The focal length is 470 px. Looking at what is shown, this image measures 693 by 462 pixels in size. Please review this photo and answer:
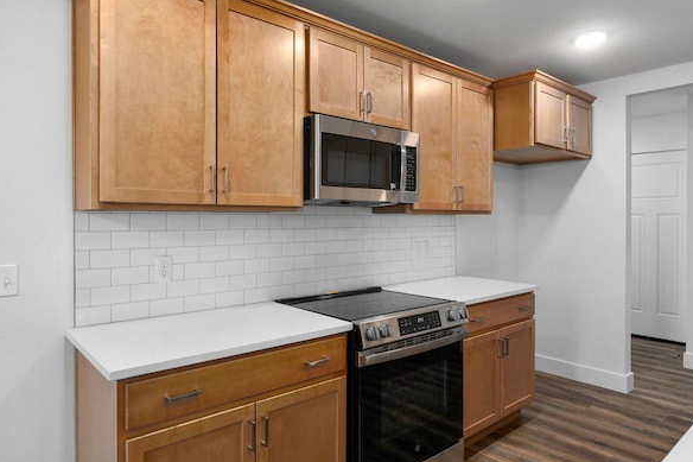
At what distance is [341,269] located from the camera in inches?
113

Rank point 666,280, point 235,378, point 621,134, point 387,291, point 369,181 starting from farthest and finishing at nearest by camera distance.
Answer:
point 666,280 → point 621,134 → point 387,291 → point 369,181 → point 235,378

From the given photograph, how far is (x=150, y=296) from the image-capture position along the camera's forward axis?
2.10 metres

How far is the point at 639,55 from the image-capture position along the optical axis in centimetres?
321

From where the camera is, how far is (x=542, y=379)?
400 centimetres

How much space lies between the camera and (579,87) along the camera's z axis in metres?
3.95

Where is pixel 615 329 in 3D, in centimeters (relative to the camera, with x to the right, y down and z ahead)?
(213, 78, 376)

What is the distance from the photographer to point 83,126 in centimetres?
176

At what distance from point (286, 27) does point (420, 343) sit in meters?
1.63

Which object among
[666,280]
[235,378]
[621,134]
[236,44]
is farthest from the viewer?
[666,280]

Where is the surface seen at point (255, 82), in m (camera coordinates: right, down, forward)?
(-0.41, -0.66, 2.06)

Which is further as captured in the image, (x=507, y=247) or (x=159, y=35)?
(x=507, y=247)

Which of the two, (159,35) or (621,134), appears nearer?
(159,35)

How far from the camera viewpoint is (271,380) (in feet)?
5.81

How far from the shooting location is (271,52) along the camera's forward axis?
83.1 inches

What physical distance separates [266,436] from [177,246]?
0.96 m

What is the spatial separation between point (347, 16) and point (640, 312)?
15.7 ft

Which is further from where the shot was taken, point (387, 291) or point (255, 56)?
point (387, 291)

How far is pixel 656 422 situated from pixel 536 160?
2.10m

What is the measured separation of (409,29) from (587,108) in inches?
73.1

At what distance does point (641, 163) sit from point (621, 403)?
3001 millimetres

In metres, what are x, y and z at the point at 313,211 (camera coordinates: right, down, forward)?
(-0.19, -0.11, 2.73)

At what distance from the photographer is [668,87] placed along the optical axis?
3470 mm
